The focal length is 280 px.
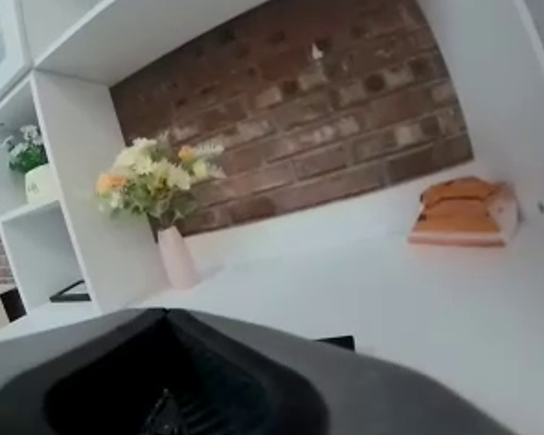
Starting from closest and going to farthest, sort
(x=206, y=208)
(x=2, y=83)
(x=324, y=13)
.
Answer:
1. (x=2, y=83)
2. (x=324, y=13)
3. (x=206, y=208)

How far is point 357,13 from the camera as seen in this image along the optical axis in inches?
21.13

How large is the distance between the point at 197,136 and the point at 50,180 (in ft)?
1.205

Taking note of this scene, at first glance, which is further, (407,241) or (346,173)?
(346,173)

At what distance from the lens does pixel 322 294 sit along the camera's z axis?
42.3 cm

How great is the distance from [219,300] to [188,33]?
1.761 feet

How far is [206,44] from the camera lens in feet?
1.918

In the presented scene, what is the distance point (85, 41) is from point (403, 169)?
27.19 inches

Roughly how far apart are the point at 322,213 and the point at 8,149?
0.707 metres

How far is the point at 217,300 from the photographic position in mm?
477

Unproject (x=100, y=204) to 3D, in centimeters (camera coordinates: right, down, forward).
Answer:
(-29.8, -1.5, 42.4)

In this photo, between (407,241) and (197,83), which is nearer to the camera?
(407,241)

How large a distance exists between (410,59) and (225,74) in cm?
41.8

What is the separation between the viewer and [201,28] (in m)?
0.486

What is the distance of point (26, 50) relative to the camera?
0.313 meters

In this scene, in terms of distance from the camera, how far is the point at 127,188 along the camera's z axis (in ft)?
1.288

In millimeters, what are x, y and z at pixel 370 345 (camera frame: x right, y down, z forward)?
(108, 134, 298)

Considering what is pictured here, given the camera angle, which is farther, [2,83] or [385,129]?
[385,129]

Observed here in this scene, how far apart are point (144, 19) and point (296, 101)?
0.368m

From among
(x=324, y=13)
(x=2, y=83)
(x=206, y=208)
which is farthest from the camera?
(x=206, y=208)

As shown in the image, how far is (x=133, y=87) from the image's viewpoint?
2.067 ft

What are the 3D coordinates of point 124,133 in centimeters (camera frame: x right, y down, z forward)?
(-40.4, -23.4, 66.9)

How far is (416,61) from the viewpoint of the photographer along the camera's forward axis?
55.4 cm
